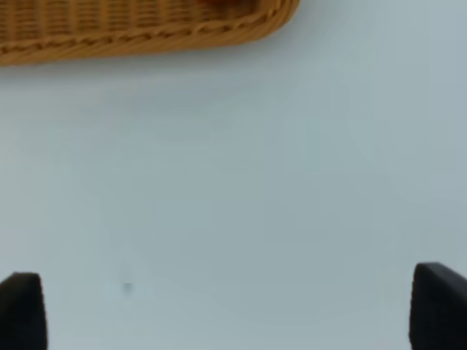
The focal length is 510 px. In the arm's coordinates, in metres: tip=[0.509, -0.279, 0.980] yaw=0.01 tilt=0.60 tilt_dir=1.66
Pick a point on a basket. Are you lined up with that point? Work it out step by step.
Basket: pixel (79, 14)
Where the gripper would land if it went straight down: (235, 278)
Error right in the picture: about -0.122 m
Error up in the picture: about 0.208 m
Picture right, in the arm's axes = (cos(yaw), sin(yaw)) = (cos(0.01), sin(0.01)) = (1.000, 0.010)
Picture up, in the arm's axes = (-sin(yaw), cos(yaw)) = (-0.010, 1.000)
Move = error right * picture right + error up * picture up = -0.122 * (1.000, 0.010) + 0.208 * (-0.010, 1.000) = (-0.124, 0.207) m
Goal = tip + move = (0.509, -0.279) + (-0.124, 0.207) = (0.385, -0.072) m
Distance to move = sqrt((-0.124)^2 + 0.207^2) = 0.241 m
Lined up (within 0.02 m)? 0.241 >= 0.02, so no
